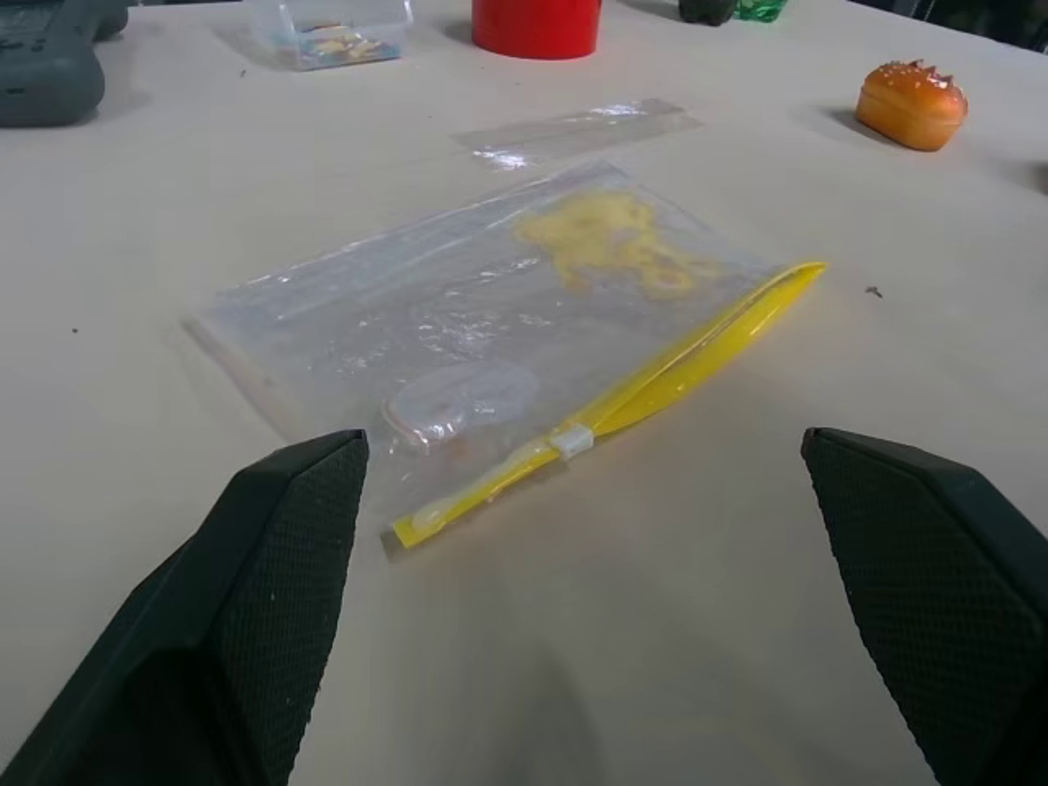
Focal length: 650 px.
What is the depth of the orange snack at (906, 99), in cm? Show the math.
Actual size ≈ 6.7 cm
Edge pixels: (866, 78), (957, 127)
Size in the image = √((957 − 866)² + (127 − 78)²) = 103 px
Distance from the camera = focal length × actual size ÷ size in the image = 650 × 6.7 ÷ 103 = 42.3 cm
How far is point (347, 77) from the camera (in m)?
0.454
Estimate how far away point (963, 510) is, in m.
0.069
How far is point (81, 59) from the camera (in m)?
0.358
